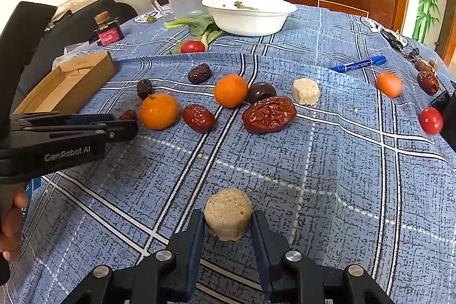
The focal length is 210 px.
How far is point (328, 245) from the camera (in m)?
0.11
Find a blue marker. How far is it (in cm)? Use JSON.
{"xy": [377, 60], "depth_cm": 21.9}
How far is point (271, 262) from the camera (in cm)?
7.2
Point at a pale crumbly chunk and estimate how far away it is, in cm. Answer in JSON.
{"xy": [305, 88], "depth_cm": 17.5}
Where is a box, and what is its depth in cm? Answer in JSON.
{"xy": [62, 80], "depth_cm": 33.3}
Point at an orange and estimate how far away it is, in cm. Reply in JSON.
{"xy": [231, 89], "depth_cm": 17.3}
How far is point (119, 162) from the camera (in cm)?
17.2
